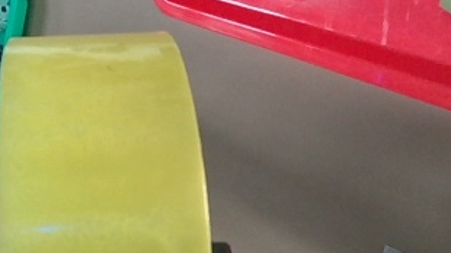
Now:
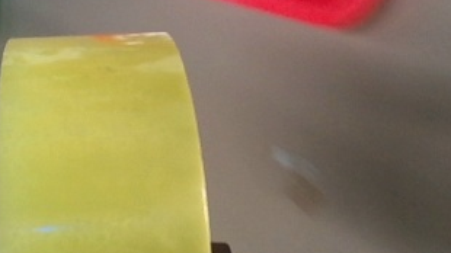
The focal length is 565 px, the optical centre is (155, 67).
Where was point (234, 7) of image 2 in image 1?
[339, 77]
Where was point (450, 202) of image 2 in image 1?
out of view
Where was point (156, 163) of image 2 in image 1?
moved
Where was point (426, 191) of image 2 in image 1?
out of view
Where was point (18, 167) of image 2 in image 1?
moved
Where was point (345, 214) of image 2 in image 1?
out of view
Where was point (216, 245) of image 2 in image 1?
on the gripper
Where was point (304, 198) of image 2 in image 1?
out of view
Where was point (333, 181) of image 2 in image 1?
out of view
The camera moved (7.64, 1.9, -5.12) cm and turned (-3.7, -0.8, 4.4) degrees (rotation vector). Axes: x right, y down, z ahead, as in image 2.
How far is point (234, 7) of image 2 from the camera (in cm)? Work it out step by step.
In image 1: (339, 77)
Lens distortion: small
With the camera's turn undone = (339, 77) rotated by (3.7, 0.8, -4.4) degrees = (347, 26)
Shift in x = 347 - 234 = 113 px
Pixels from centre = 347 - 155 = 192 px
Depth = (focal length * move right - pixels from centre * move ahead) / shift = (565 * 7.64 - 192 * (-5.12)) / 113 = (4316.6 - (-983.04)) / 113 = 5299.64 / 113 = 46.9 cm
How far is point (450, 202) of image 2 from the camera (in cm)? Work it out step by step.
In image 1: out of view, so can't triangulate
Depth ~ 35.5 cm
